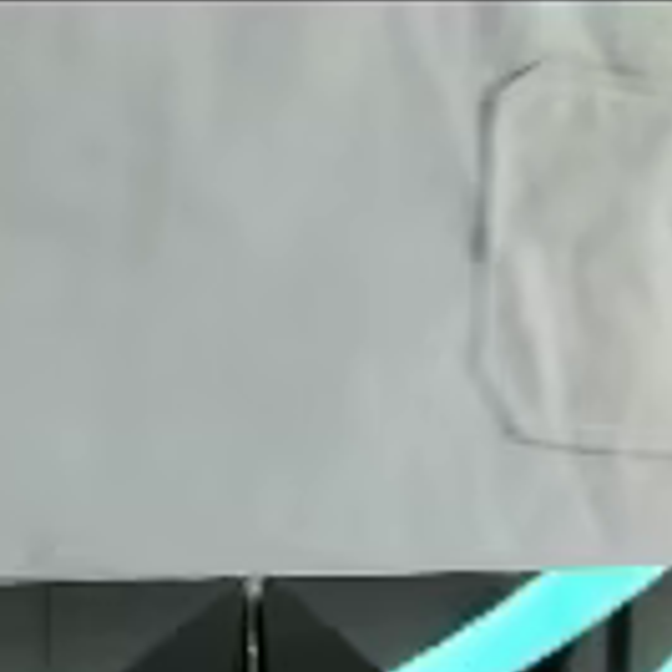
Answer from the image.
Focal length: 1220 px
Please tell me the depth of the spot at (315, 128) as seen from the camera. Give it in millimetres. Answer in a sentence.
The picture puts the spot at (315, 128) at a depth of 385 millimeters.
What's the camera depth reading for the spot at (255, 477) (millimetres)? Answer in a sentence.
The range from the camera to the spot at (255, 477) is 370 millimeters.
Distance, the spot at (315, 128) to the spot at (255, 477) (millimetres)? Answer in a sentence.
The estimated distance from the spot at (255, 477) to the spot at (315, 128) is 110 millimeters.
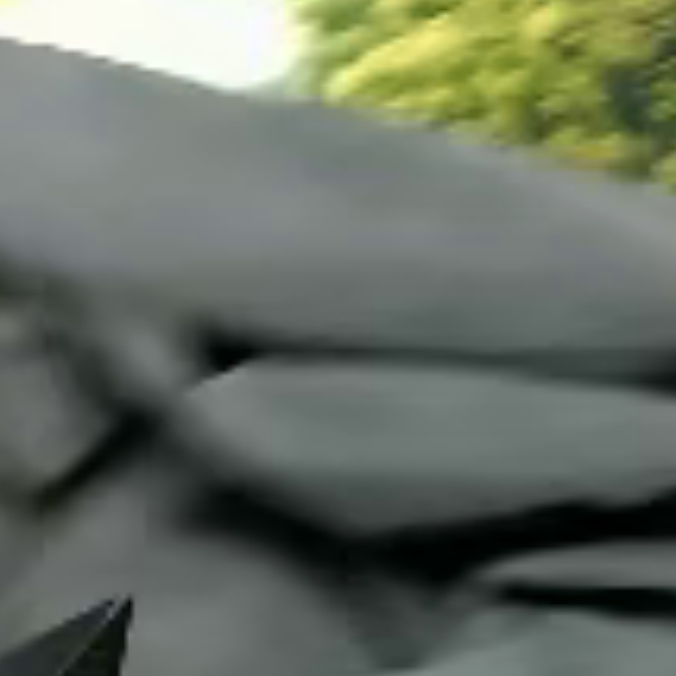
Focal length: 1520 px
Please tell me the depth of the spot at (3, 521) as seen from the camera. Give it in millimetres. Answer in a sentence.
The picture puts the spot at (3, 521) at a depth of 378 millimeters.
What's the camera depth reading for the spot at (274, 211) (millimetres)? Answer in a sentence.
The range from the camera to the spot at (274, 211) is 354 millimeters.
Distance, the spot at (375, 255) to the spot at (142, 85) (millimetres)? Answer in a sentence.
The estimated distance from the spot at (142, 85) to the spot at (375, 255) is 73 millimeters.
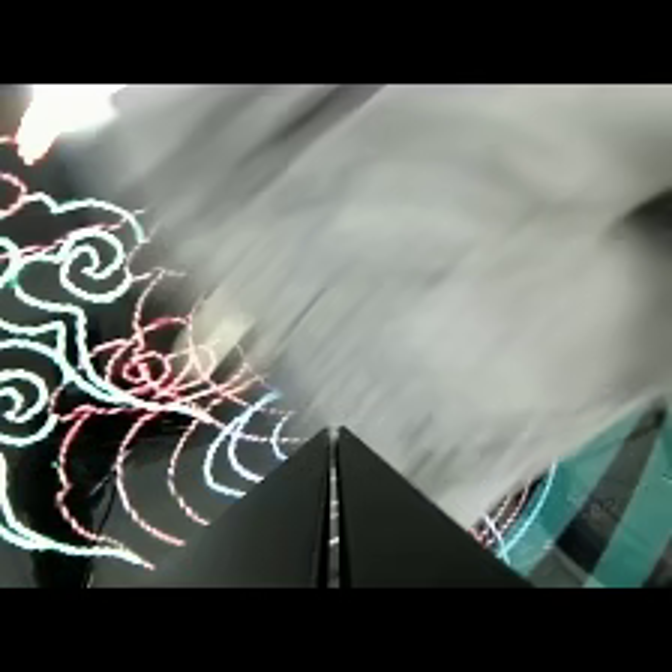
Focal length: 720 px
Please tell me the depth of the spot at (601, 496) as seen from the camera. Give it in millimetres. Answer in a sentence.
The picture puts the spot at (601, 496) at a depth of 439 millimeters.
What's the camera depth reading for the spot at (112, 364) (millimetres)? Answer in a sentence.
The range from the camera to the spot at (112, 364) is 356 millimeters.
Distance, the spot at (151, 256) to the spot at (112, 364) (millimetres)? Answer in a sentence.
The estimated distance from the spot at (112, 364) to the spot at (151, 256) is 57 millimeters.
